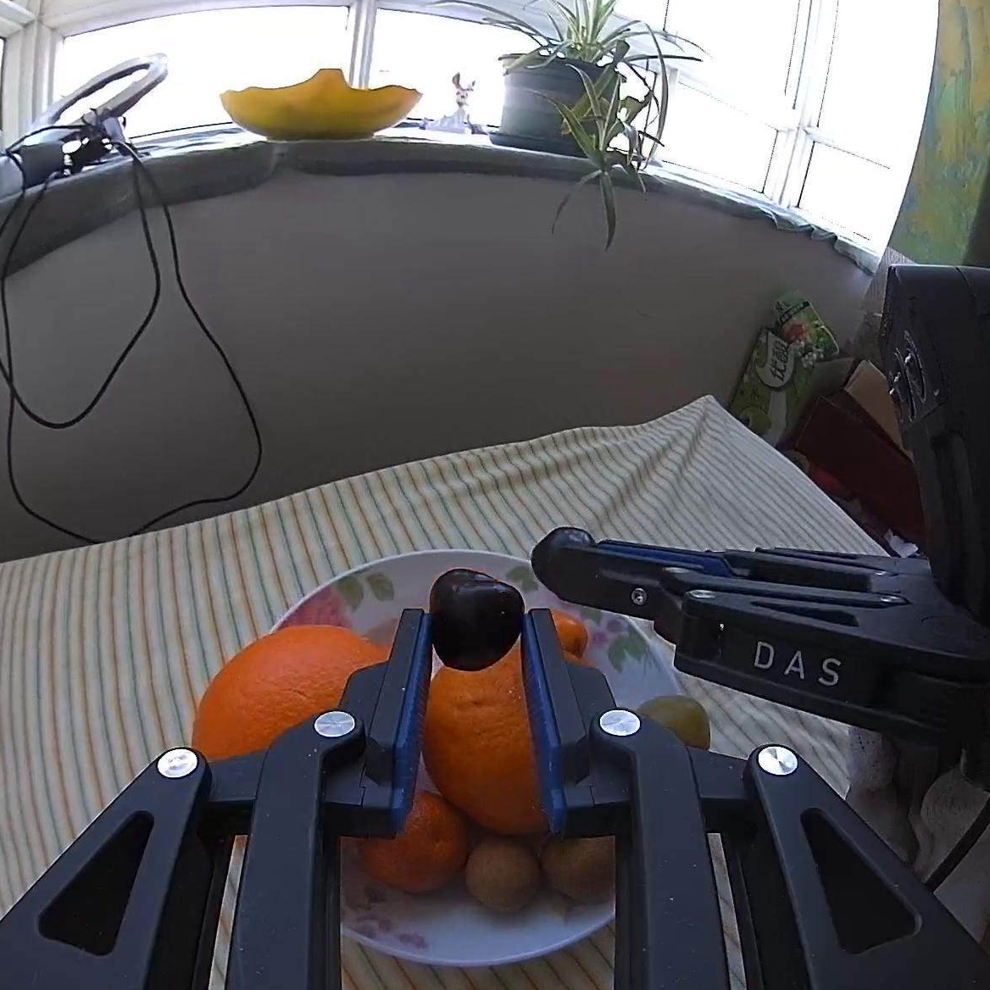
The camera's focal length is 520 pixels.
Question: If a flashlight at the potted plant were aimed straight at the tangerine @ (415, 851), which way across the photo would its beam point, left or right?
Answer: Left.

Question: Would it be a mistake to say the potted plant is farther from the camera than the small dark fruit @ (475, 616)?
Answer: No.

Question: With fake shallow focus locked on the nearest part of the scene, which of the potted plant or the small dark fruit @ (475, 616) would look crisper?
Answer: The small dark fruit.

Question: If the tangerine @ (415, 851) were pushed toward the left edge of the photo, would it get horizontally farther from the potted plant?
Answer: Yes.

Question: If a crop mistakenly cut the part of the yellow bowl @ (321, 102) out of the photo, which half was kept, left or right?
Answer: Right.

